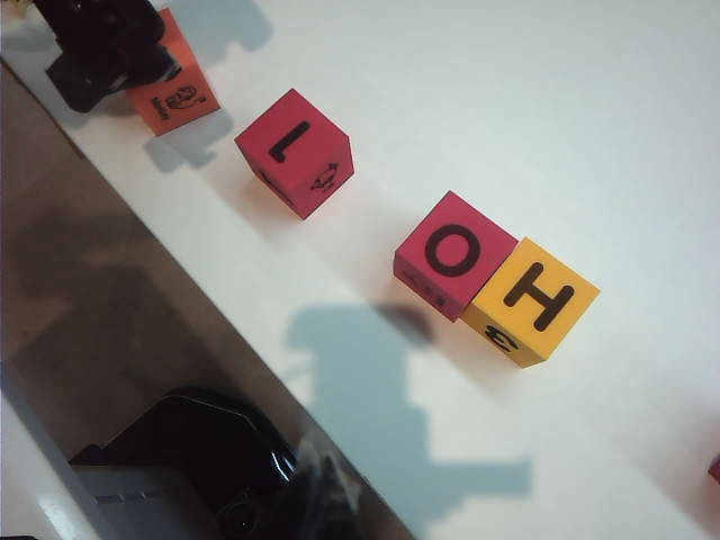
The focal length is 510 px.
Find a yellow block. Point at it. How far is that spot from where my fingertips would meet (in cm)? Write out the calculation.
Where the fingertips would meet: pixel (318, 467), depth ≈ 9.6 cm
Yellow block: pixel (531, 303), depth ≈ 27.8 cm
Ahead = object depth - fingertip depth = 27.8 - 9.6 = 18.2 cm
Right of the fingertips ≈ 9.8 cm
Down from the fingertips ≈ -1.8 cm
Straight-line distance = √(ahead² + right² + down²) = √(18.2² + 9.8² + (-1.8)²) = 20.7 cm
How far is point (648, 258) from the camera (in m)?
0.335
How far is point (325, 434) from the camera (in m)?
0.314
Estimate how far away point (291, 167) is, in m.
0.306
